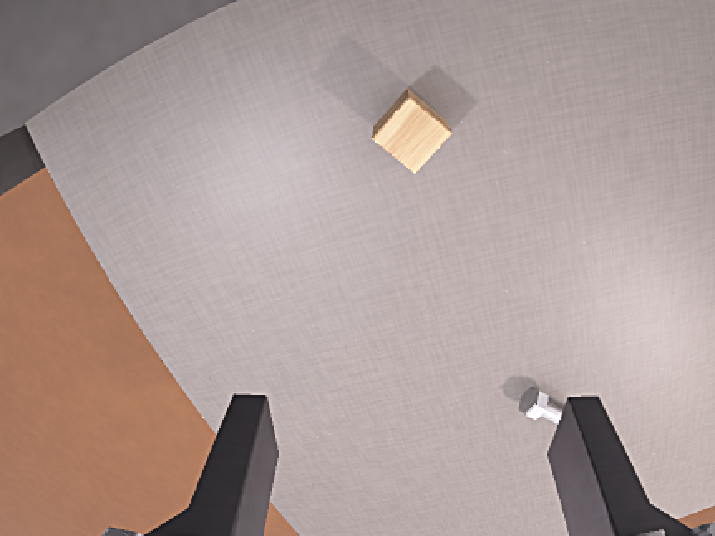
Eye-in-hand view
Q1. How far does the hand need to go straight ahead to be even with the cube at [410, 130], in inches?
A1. 11.5 in more.

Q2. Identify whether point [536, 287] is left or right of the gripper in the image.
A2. My answer: right.

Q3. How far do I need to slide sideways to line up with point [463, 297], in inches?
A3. About 2.8 in to the right, I think.

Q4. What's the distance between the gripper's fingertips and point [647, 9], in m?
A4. Estimated at 0.412 m.

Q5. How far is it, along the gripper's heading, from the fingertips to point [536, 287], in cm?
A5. Something like 33.4 cm.

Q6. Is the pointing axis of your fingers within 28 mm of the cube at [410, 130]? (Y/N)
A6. Y

